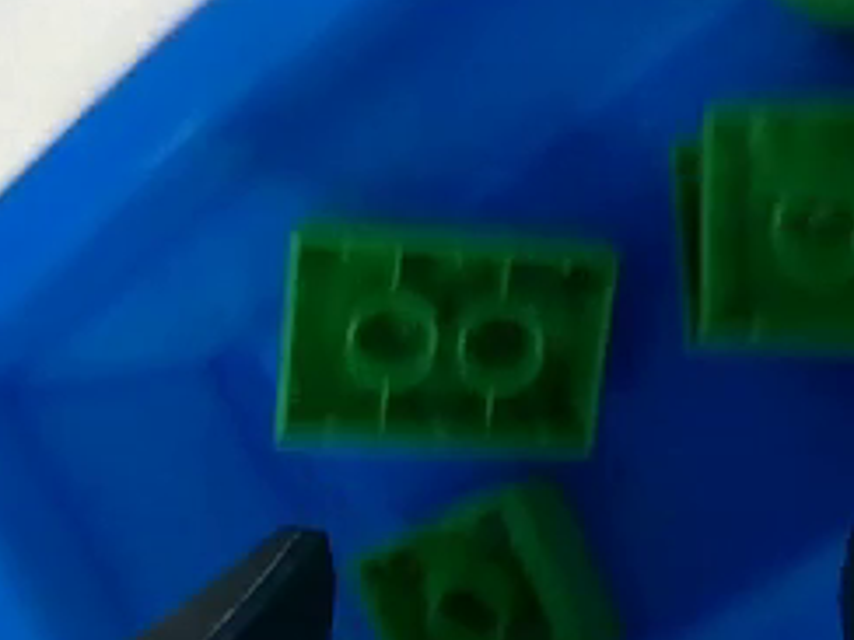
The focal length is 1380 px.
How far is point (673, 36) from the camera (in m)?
0.219
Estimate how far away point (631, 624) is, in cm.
22.8
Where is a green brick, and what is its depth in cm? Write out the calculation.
Location: (425, 340)
Endpoints: (286, 331), (604, 354)
Span in pixels = √((604 − 286)² + (354 − 331)²) = 319 px
Real span ≈ 4.7 cm
Distance from the camera = focal length × real span / span in pixels = 1380 × 4.7 / 319 = 20.3 cm
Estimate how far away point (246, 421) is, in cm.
23.3
